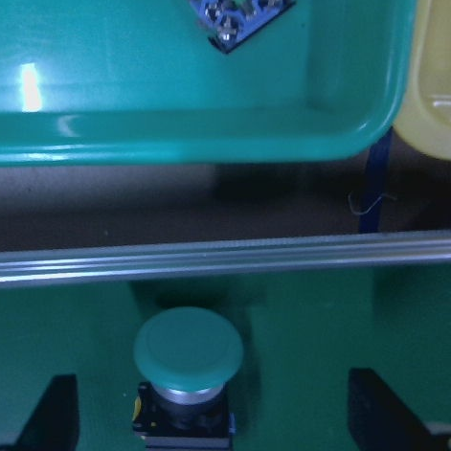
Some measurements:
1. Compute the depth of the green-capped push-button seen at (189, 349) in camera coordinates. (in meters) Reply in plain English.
The distance from the camera to the green-capped push-button seen at (189, 349) is 0.169 m.
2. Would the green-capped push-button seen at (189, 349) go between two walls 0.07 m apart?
Yep
